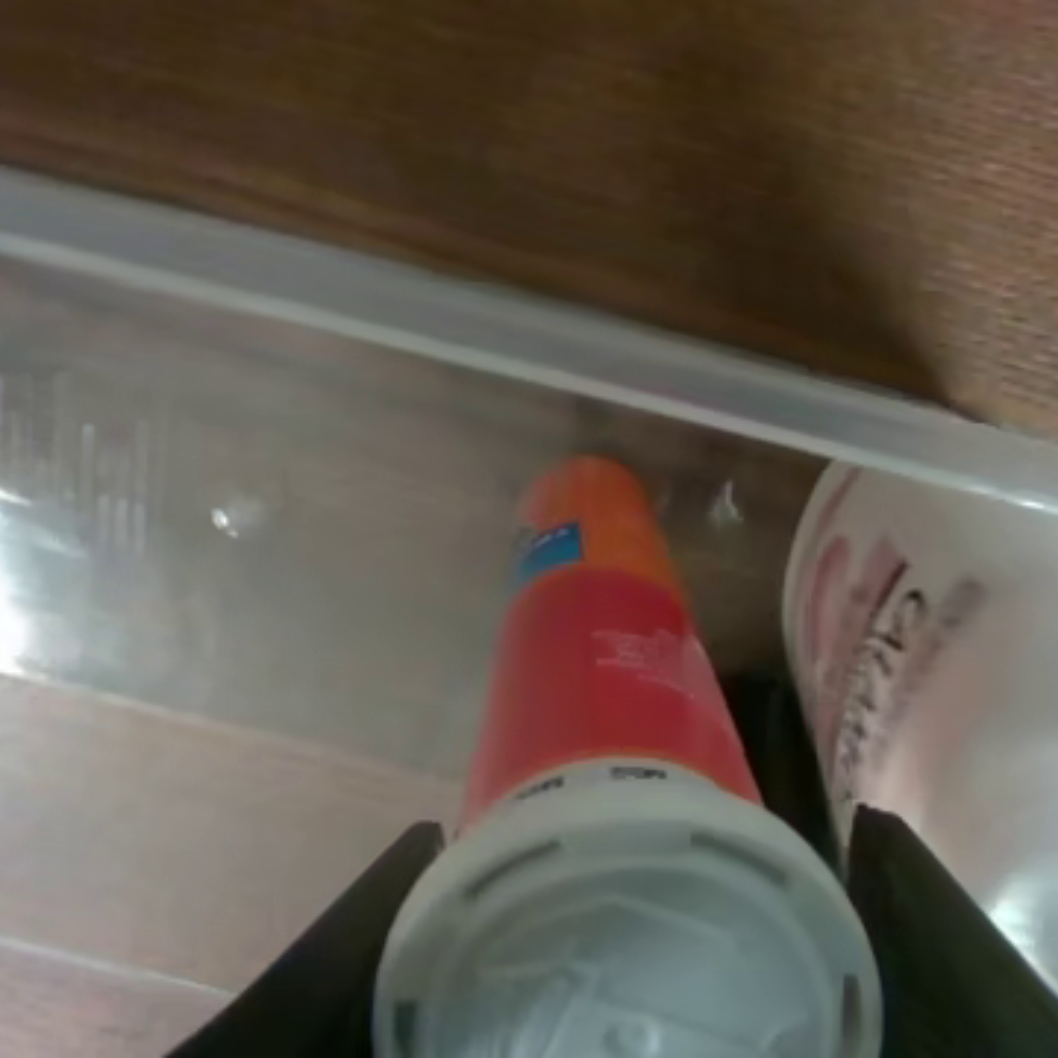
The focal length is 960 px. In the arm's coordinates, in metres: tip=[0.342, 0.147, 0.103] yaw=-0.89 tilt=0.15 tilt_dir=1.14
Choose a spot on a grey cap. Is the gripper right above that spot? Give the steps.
Grey cap: at (618, 794)
Where the gripper would land: (650, 536)
Gap right in the picture ~ 0.003 m
Gap up in the picture ~ 0.021 m (as if seen from straight overhead; perspective puts the point's pixel below the landing spot)
Picture right, in the arm's axes = (cos(yaw), sin(yaw)) = (cos(-0.89), sin(-0.89)) = (0.629, -0.777)
Picture up, in the arm's axes = (-sin(yaw), cos(yaw)) = (0.777, 0.629)
Move = gap right * picture right + gap up * picture up = 0.003 * (0.629, -0.777) + 0.021 * (0.777, 0.629) = (0.018, 0.011) m
Goal = tip + move = (0.342, 0.147) + (0.018, 0.011) = (0.360, 0.158) m
Distance to move = sqrt(0.018**2 + 0.011**2) = 0.021 m
Lined up (within 0.02 m)? 0.021 >= 0.02, so no
